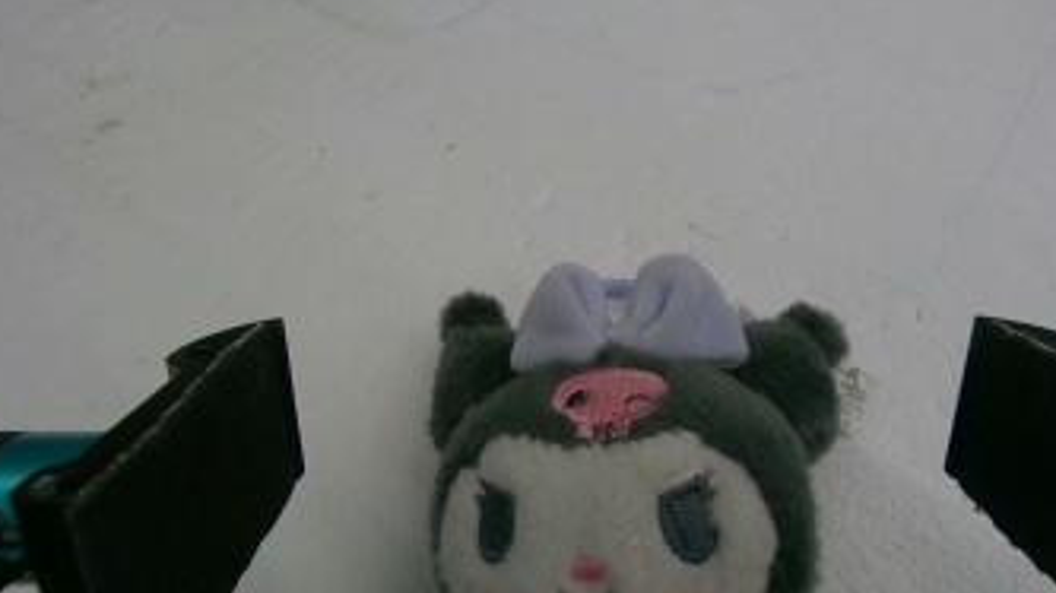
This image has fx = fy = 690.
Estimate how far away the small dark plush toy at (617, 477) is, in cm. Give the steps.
True size: about 5.8 cm
Edges: (439, 477), (807, 477)
Apparent size = 807 - 439 = 368 px
Depth = focal length * true size / apparent size = 690 * 5.8 / 368 = 10.9 cm
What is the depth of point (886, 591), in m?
0.14
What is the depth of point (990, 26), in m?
0.27
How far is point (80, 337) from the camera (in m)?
0.19
